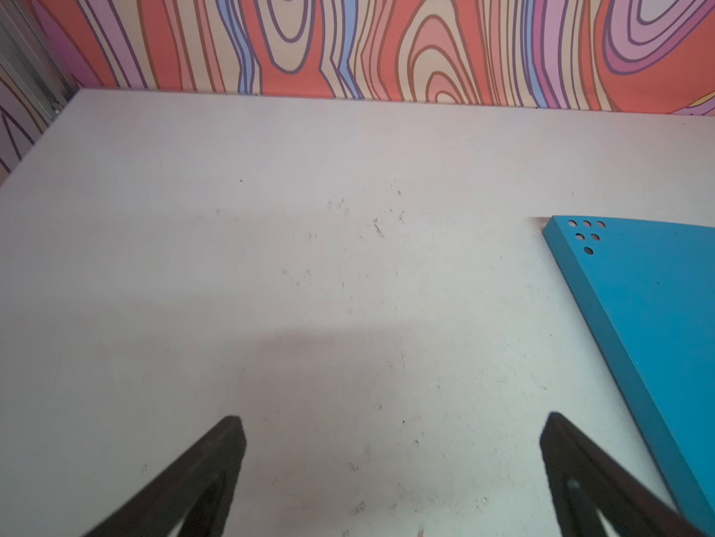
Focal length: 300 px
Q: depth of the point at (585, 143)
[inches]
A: Approx. 14.1 in
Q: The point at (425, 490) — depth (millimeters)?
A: Approx. 161 mm
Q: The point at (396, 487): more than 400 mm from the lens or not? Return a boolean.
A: False
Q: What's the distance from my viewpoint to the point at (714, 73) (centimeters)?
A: Approx. 39.9 cm
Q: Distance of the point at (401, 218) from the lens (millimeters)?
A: Approx. 273 mm
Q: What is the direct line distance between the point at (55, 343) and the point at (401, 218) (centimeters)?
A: Approx. 25.1 cm
